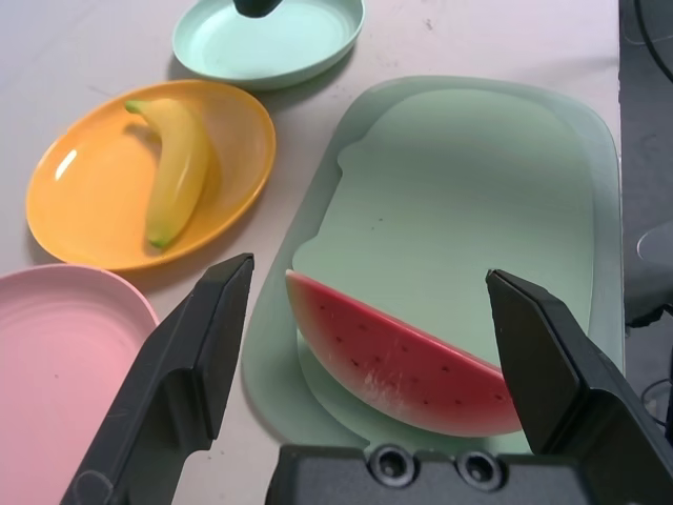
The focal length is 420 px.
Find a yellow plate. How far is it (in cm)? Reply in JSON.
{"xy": [87, 199], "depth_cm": 34.6}
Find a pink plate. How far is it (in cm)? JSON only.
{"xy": [76, 325], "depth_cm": 28.7}
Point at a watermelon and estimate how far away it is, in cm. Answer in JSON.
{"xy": [414, 378], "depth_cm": 18.6}
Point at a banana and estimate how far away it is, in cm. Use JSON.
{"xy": [185, 142], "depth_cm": 34.1}
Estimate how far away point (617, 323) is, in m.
0.24
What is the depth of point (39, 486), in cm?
23.8
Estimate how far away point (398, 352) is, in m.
0.18
